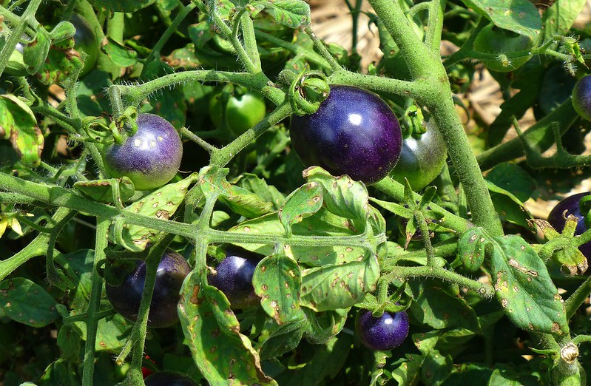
Give the depth of the green stem near (94,302) relative to the camera.
About 400 mm.
Out of the ripe purple tomato near (350,134) and the green tomato near (421,158), which is closer in?
The ripe purple tomato.
Tell me the distance from the viewpoint to the green leaf near (526,287).
About 386 mm.
Compute the norm of the vector from the green leaf near (526,287) to the green tomato near (421,158).
About 91 mm.
Which is nearer to us in this shot, the surface at (217,95) or the surface at (413,209)?
The surface at (413,209).
